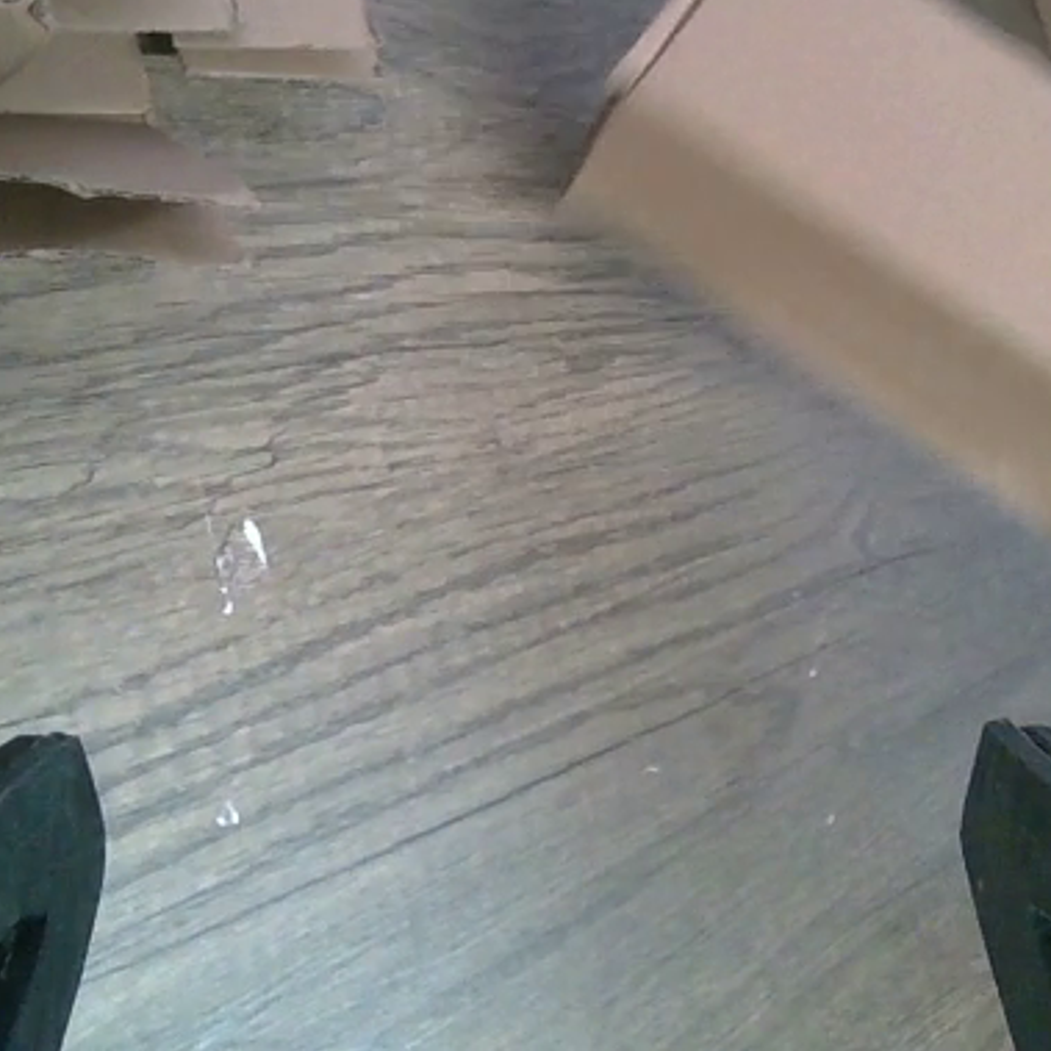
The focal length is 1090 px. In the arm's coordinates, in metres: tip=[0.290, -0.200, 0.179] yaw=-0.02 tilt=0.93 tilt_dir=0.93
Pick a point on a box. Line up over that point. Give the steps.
Box: pixel (930, 234)
Where the gripper would land: (34, 744)
Error right in the image ≈ 0.174 m
Error up in the image ≈ 0.121 m
Image right, in the arm's axes = (cos(yaw), sin(yaw)) = (cos(-0.02), sin(-0.02)) = (1.000, -0.020)
Image up, in the arm's axes = (-sin(yaw), cos(yaw)) = (0.020, 1.000)
Move = error right * image right + error up * image up = 0.174 * (1.000, -0.020) + 0.121 * (0.020, 1.000) = (0.176, 0.118) m
New position = tip + move = (0.290, -0.200) + (0.176, 0.118) = (0.466, -0.082) m
Distance to move = sqrt(0.176^2 + 0.118^2) = 0.212 m
Lined up already (within 0.02 m)? 0.212 >= 0.02, so no
